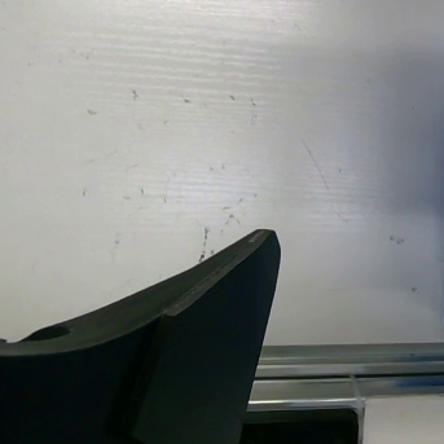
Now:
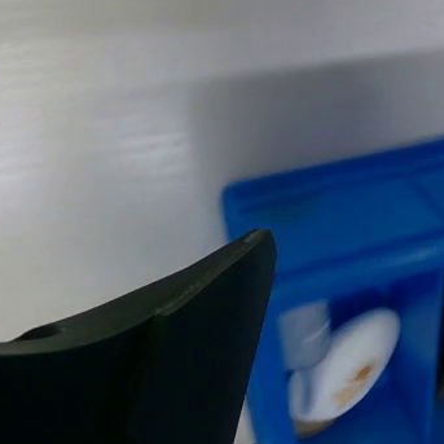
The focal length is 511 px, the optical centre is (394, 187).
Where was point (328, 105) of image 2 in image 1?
out of view
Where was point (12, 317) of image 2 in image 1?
[297, 126]
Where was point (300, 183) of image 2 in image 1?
out of view
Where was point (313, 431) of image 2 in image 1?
out of view
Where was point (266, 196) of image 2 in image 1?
out of view
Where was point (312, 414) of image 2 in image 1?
out of view
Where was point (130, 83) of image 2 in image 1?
out of view
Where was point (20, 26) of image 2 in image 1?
out of view
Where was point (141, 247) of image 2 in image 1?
[396, 91]
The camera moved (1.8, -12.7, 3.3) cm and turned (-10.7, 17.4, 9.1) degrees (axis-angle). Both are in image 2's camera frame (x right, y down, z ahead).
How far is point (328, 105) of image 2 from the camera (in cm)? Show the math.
Match in image 1: out of view, so can't triangulate
Estimated depth ≈ 23.4 cm
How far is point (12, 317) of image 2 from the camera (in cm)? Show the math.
Match in image 1: (297, 126)
Lens distortion: too large to triangulate
Estimated depth ≈ 21.8 cm
